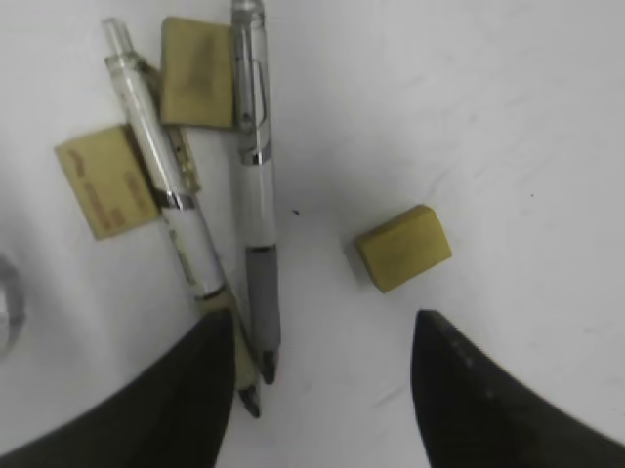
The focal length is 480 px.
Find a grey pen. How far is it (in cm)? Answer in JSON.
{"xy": [257, 124], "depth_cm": 16.5}
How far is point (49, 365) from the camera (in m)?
0.173
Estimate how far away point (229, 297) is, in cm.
17.9
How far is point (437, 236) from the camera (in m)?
0.187
